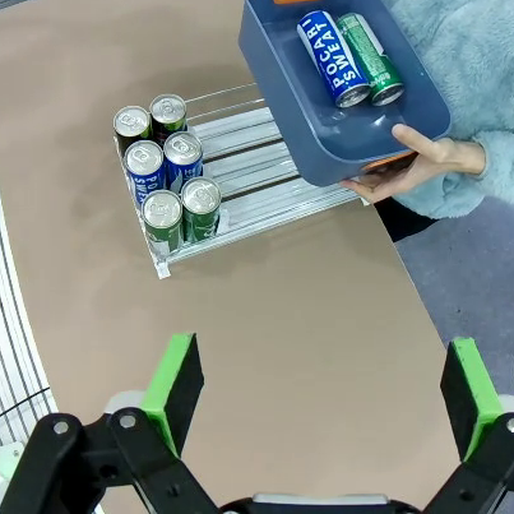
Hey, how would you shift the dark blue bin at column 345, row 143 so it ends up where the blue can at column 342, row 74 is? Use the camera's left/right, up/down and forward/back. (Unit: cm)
0.4 cm to the left, 8.6 cm up and 2.2 cm back.
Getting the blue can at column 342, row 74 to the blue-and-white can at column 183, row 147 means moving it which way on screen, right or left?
Left.
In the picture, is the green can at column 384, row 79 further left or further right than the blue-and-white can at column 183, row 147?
Right.
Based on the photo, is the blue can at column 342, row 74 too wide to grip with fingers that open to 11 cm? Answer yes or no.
No.
